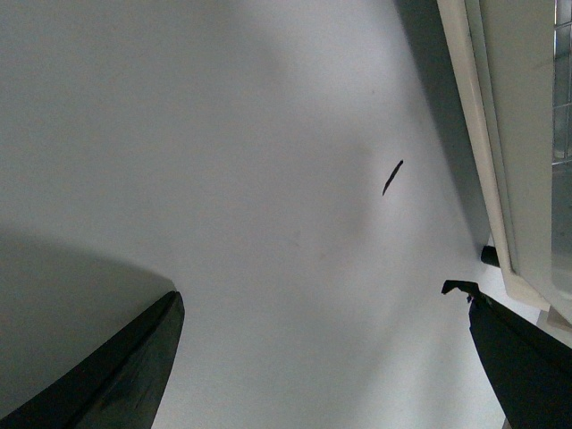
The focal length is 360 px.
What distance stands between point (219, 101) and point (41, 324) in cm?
6.8

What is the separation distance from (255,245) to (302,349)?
58 millimetres

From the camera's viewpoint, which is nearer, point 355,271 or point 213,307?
point 213,307

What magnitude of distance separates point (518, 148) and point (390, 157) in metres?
0.056

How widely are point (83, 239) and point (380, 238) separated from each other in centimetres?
13.1

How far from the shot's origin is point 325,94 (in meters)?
0.124

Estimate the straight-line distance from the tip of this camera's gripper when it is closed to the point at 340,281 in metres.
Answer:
0.057

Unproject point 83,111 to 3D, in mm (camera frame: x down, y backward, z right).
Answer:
(-23, -74, -43)

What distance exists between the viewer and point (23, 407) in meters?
0.060

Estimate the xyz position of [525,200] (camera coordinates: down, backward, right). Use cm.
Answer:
(-1.0, -18.5, 12.6)

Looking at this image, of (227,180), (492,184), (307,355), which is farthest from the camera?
(492,184)

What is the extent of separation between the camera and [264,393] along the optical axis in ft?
0.443

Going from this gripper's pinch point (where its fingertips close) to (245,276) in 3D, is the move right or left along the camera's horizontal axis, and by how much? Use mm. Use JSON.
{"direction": "left", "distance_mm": 22}

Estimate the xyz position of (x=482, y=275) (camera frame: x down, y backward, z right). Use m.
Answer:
(0.051, -0.321, 0.178)

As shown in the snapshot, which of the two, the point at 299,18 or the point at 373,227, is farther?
the point at 373,227

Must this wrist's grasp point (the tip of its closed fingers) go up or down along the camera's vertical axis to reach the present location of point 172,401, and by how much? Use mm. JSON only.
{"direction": "down", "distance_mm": 32}

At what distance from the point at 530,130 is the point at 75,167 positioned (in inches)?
6.44

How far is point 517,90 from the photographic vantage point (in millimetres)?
133

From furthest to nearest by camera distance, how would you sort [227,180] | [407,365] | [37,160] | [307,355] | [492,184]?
[407,365]
[492,184]
[307,355]
[227,180]
[37,160]

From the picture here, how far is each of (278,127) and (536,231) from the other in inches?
7.03

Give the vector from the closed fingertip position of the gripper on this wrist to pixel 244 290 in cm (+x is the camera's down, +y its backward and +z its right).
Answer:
(0.2, -1.5, -2.2)

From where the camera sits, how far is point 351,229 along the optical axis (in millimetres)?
153

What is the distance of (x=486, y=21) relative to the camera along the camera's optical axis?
0.118 metres

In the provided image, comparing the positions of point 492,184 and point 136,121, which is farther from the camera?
point 492,184

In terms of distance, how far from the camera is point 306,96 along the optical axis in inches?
4.63

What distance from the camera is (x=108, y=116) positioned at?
3.07 inches

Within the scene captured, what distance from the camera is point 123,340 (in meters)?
0.075
